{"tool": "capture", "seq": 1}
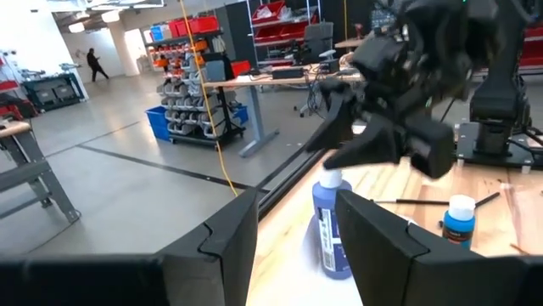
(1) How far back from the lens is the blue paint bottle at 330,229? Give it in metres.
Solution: The distance from the camera to the blue paint bottle at 330,229 is 0.34 m.
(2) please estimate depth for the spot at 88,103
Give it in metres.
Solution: From the lens, the spot at 88,103 is about 5.81 m away.
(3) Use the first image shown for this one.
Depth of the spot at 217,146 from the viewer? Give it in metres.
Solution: Judging by eye, the spot at 217,146 is 2.94 m from the camera.
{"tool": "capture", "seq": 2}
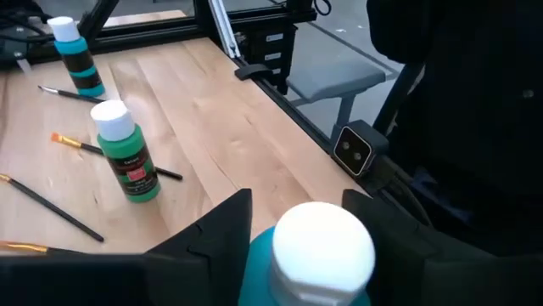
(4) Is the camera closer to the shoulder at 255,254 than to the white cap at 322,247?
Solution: No.
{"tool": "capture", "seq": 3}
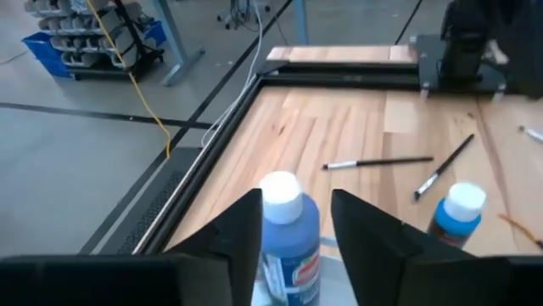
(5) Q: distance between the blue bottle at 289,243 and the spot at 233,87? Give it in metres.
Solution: The distance from the blue bottle at 289,243 to the spot at 233,87 is 2.27 m.
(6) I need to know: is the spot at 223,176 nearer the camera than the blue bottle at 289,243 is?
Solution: No.
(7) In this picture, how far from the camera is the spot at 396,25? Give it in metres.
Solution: From where the picture was taken, the spot at 396,25 is about 2.60 m away.
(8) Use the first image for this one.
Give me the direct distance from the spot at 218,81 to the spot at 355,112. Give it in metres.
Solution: A straight line from the spot at 218,81 to the spot at 355,112 would be 2.47 m long.
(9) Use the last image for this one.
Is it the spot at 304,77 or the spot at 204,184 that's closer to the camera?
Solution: Comparing the spot at 304,77 with the spot at 204,184, the nearer to the camera is the spot at 204,184.
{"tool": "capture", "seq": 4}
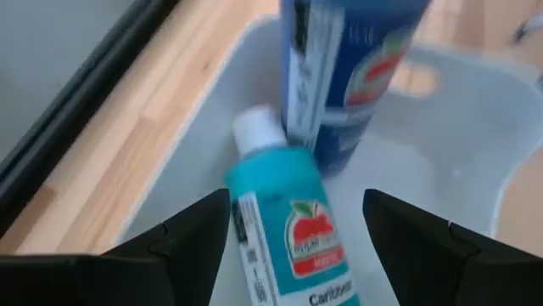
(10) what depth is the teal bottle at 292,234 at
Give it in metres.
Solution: The teal bottle at 292,234 lies at roughly 0.11 m from the camera.
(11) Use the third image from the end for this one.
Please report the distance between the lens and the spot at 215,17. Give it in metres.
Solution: The scene depth at the spot at 215,17 is 0.51 m.
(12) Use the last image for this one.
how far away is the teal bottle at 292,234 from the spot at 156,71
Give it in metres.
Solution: The real-world distance between the spot at 156,71 and the teal bottle at 292,234 is approximately 0.19 m.
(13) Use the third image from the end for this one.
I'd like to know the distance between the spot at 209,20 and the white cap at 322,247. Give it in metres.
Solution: Going straight from the spot at 209,20 to the white cap at 322,247 covers 0.57 m.
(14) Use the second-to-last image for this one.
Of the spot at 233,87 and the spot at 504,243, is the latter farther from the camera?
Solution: No.
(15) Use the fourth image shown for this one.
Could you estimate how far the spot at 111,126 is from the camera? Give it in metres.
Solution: The camera sees the spot at 111,126 at a depth of 0.22 m.
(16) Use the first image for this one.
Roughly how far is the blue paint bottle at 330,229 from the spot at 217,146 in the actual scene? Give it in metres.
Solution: The distance from the blue paint bottle at 330,229 to the spot at 217,146 is 2.69 m.
